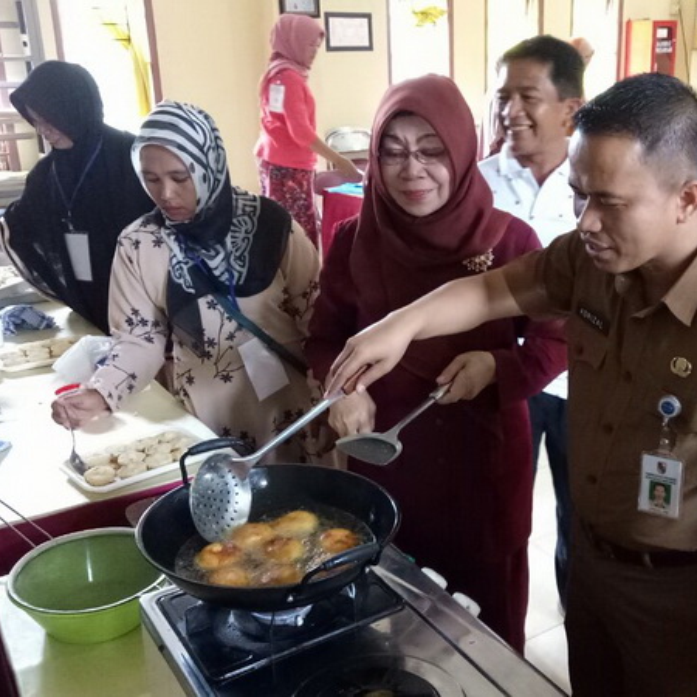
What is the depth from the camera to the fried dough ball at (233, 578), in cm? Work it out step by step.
Edges: (207, 576), (252, 576)
Actual span across the view ≈ 5.3 cm
Span in the image = 252 - 207 = 45 px
Focal length ≈ 820 px
Distance = focal length × actual span / span in the image = 820 × 5.3 / 45 = 96.6 cm
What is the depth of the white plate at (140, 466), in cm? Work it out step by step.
Edges: (70, 481), (201, 441)
Actual span across the view ≈ 25.6 cm
Span in the image = √((201 - 70)² + (481 - 441)²) = 137 px
Distance = focal length × actual span / span in the image = 820 × 25.6 / 137 = 153.2 cm
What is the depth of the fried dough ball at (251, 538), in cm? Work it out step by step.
Edges: (230, 542), (272, 526)
Actual span across the view ≈ 6.0 cm
Span in the image = √((272 - 230)² + (542 - 526)²) = 45 px
Distance = focal length × actual span / span in the image = 820 × 6.0 / 45 = 109.3 cm
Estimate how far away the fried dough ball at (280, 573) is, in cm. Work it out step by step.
Edges: (257, 575), (304, 573)
Actual span across the view ≈ 5.7 cm
Span in the image = √((304 - 257)² + (575 - 573)²) = 47 px
Distance = focal length × actual span / span in the image = 820 × 5.7 / 47 = 99.4 cm
